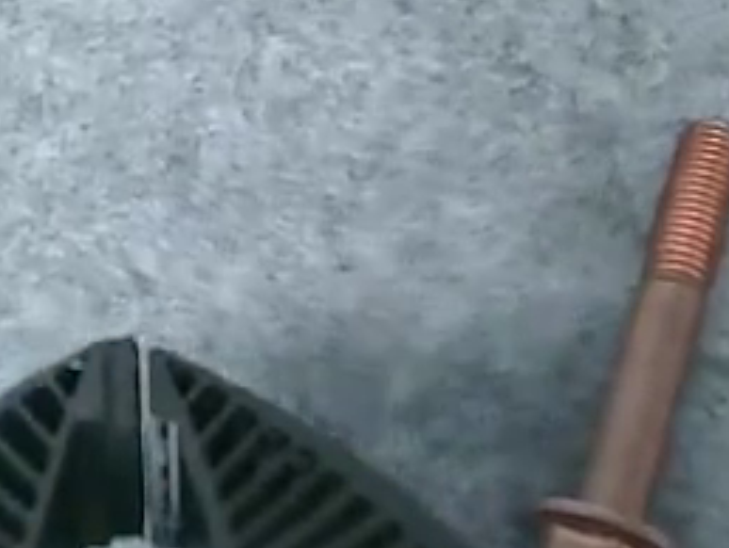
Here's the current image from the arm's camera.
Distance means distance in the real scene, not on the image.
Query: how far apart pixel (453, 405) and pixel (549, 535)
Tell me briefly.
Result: Approximately 2.6cm.
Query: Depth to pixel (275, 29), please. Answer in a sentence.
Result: The camera is 20.5cm from pixel (275, 29).
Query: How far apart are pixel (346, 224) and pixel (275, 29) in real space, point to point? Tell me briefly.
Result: Best guess: 3.6cm.
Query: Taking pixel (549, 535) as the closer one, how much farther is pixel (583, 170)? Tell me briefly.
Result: Estimated 3.5cm.
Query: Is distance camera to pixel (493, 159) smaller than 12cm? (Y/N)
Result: N
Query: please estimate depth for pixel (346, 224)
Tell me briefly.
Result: 19.3cm or so.
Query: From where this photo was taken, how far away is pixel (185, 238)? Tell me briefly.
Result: About 19.0cm.
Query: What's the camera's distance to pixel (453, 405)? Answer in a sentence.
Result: Its depth is about 18.3cm.
